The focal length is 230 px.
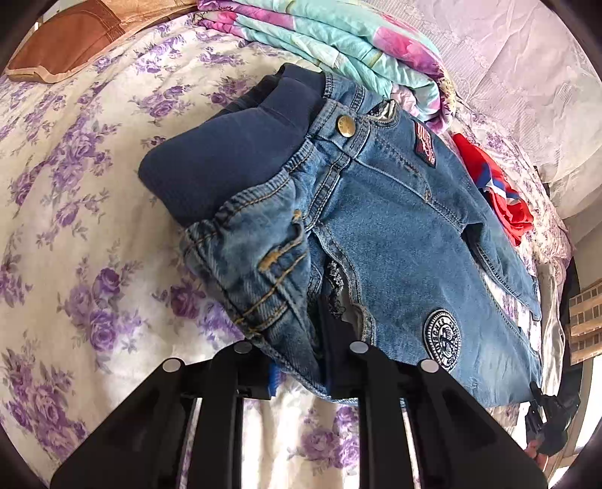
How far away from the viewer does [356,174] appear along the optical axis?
6.14 inches

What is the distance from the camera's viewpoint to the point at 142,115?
12.9 centimetres

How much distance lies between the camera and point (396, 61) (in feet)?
0.685

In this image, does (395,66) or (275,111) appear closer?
(275,111)

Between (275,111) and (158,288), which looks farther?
(275,111)

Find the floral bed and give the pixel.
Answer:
(75, 188)

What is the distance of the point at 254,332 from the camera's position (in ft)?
0.261

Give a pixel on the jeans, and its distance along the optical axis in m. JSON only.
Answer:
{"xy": [395, 233], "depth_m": 0.154}

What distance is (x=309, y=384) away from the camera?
0.253 feet

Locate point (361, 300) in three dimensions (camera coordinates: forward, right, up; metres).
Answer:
(0.126, 0.035, -0.030)

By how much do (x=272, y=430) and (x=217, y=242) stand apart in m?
0.103

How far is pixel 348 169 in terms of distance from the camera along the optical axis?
6.06 inches

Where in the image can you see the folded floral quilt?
(339, 38)

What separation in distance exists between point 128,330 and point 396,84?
366mm

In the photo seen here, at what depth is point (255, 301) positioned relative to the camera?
0.081 m

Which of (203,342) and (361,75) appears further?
(361,75)

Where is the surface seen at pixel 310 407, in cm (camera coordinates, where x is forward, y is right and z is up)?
(10.9, 0.7, -9.0)

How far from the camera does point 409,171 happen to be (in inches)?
6.94

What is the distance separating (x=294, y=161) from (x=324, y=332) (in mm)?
97

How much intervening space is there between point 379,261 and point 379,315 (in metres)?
0.035
